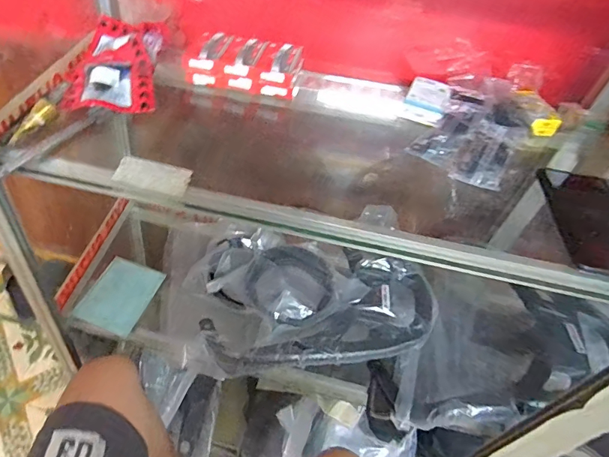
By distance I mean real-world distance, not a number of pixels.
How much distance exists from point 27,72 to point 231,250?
1.462ft

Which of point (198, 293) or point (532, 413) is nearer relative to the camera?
point (532, 413)

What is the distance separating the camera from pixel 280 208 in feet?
1.665

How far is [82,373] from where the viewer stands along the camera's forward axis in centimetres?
60.0

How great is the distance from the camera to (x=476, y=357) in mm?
777

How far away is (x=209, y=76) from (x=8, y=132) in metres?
0.292

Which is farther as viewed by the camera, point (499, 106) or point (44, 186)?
point (44, 186)

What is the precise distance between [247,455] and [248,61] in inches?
33.14

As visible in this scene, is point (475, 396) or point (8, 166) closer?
point (8, 166)

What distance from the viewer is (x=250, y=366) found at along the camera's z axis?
66.8cm

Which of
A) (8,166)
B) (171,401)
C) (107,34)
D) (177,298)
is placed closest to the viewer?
(8,166)

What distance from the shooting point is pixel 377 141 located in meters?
1.070

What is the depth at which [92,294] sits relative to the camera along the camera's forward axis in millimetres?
748

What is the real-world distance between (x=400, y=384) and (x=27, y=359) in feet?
3.247

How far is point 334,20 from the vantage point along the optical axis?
912 mm

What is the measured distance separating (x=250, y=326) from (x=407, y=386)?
0.898 ft

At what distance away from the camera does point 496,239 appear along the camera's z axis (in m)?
0.872

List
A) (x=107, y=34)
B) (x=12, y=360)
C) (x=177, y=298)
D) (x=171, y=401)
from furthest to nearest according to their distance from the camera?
(x=12, y=360), (x=171, y=401), (x=177, y=298), (x=107, y=34)

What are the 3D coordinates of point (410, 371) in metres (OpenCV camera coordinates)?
(0.168, 0.238, 0.750)

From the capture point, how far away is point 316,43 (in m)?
0.925

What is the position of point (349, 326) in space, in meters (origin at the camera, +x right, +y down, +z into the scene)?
(0.066, 0.160, 0.716)

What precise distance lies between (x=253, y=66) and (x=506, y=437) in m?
0.648

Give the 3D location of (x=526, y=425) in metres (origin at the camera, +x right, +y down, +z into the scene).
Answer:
(0.293, 0.268, 0.642)
